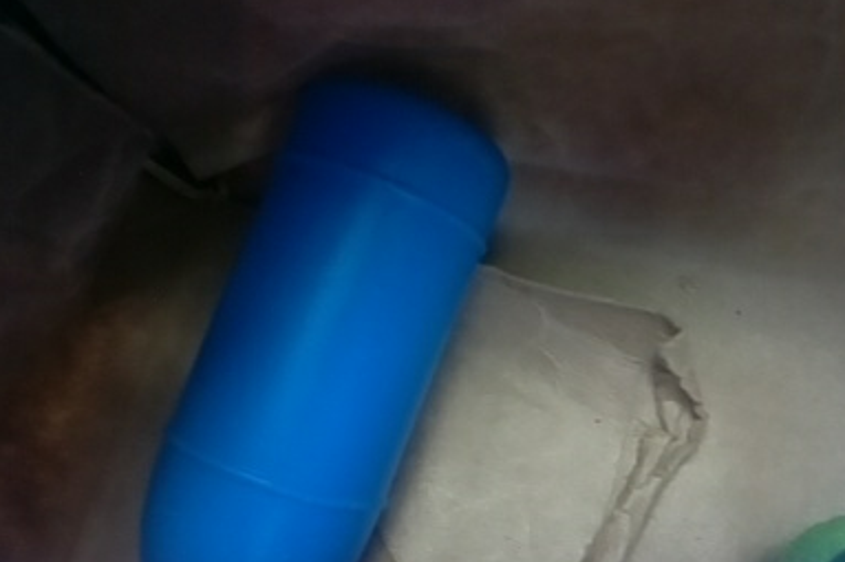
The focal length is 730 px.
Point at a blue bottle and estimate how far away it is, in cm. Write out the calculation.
Location: (367, 245)
Endpoints: (211, 325), (420, 409)
Size in pixels = √((420 − 211)² + (409 − 325)²) = 225 px
Actual size ≈ 3.1 cm
Distance = focal length × actual size ÷ size in pixels = 730 × 3.1 ÷ 225 = 10.1 cm
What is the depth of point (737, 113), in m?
0.107
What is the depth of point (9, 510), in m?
0.120
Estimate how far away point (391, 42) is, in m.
0.101
